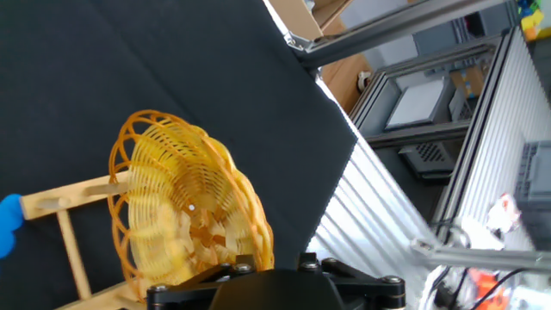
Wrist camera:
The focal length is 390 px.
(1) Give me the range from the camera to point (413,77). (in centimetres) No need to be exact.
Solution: 235 centimetres or so.
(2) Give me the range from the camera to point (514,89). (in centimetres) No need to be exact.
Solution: Maybe 156 centimetres.
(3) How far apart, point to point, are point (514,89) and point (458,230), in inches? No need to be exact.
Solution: Close to 35 inches.
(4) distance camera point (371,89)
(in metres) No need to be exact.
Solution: About 2.22 metres.
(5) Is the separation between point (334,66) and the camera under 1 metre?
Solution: No
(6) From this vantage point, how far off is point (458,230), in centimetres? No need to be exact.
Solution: I'd estimate 97 centimetres.
